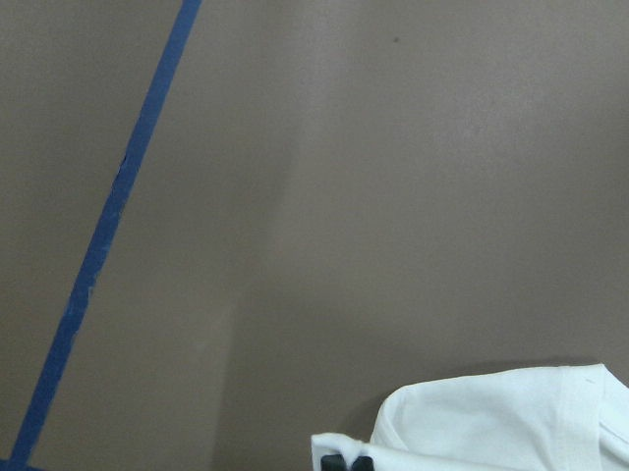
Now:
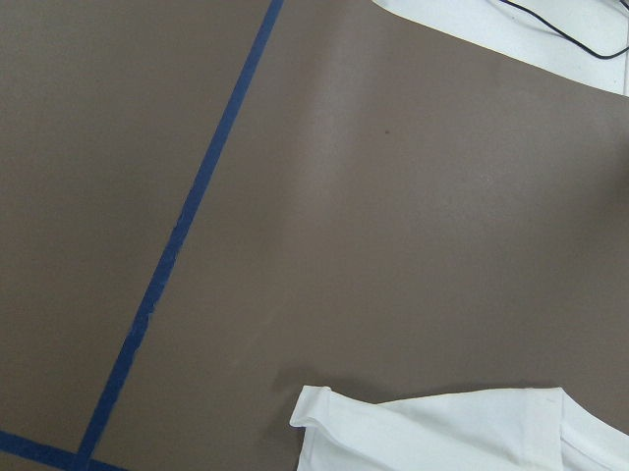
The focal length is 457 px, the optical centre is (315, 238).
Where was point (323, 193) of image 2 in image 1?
[311, 125]
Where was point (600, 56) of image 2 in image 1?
out of view
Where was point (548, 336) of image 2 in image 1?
[592, 301]
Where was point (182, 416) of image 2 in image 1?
[137, 412]
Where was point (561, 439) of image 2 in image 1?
[600, 425]
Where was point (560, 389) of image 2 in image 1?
[602, 366]
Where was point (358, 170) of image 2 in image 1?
[357, 92]
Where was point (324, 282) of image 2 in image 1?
[313, 241]
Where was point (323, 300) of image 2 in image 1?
[312, 264]
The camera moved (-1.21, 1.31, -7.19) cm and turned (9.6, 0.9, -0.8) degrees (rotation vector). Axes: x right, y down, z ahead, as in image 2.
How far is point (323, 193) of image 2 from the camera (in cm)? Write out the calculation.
In image 1: (311, 125)
Lens distortion: small
Corrected for the turn = (311, 125) rotated by (-9.6, -0.9, 0.8) degrees = (305, 204)
Shift in x = 305 - 323 = -18 px
Pixels from centre = 305 - 315 = -10 px
Depth = (focal length * move right - pixels from centre * move ahead) / shift = (457 * (-1.21) - (-10) * (-7.19)) / (-18) = (-552.97 - 71.9) / (-18) = -624.87 / (-18) = 34.7 cm
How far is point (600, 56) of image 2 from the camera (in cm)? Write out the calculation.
In image 1: out of view, so can't triangulate
Depth: about 57.2 cm
